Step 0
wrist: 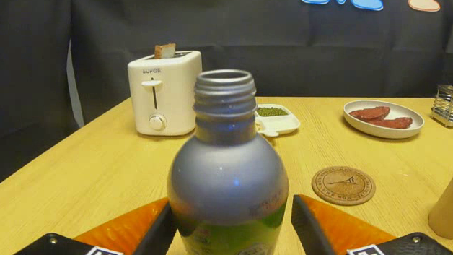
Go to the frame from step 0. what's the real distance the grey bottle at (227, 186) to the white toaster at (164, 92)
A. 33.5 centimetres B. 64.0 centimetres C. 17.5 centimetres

A

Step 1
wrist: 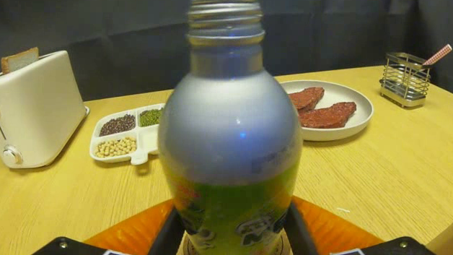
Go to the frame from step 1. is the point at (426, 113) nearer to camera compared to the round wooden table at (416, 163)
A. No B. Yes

A

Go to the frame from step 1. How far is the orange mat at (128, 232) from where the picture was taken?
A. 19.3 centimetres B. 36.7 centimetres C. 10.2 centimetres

C

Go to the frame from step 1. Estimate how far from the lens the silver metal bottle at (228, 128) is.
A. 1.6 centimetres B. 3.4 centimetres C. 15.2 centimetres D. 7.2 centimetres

D

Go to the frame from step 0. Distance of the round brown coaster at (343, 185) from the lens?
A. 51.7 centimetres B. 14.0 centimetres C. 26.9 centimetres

C

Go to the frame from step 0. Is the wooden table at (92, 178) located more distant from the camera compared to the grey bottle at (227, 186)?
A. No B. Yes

B

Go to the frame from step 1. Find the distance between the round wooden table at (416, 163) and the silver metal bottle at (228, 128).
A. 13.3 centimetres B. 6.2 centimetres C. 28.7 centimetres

C

